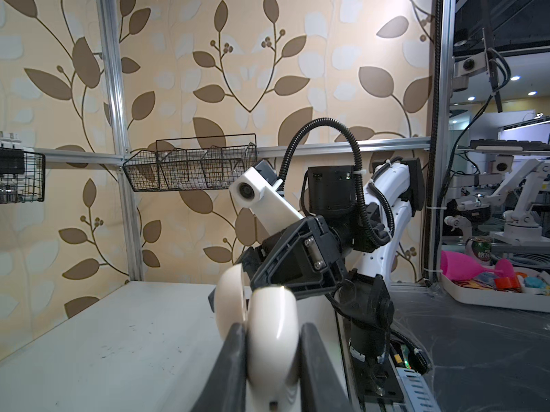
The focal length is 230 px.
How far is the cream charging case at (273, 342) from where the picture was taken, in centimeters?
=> 7.6
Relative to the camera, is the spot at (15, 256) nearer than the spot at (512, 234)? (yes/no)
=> yes
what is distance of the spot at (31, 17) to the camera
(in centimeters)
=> 57.4
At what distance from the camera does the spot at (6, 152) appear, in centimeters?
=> 38.9
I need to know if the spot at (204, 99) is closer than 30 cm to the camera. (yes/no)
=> no
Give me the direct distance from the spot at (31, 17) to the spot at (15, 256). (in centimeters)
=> 55.4
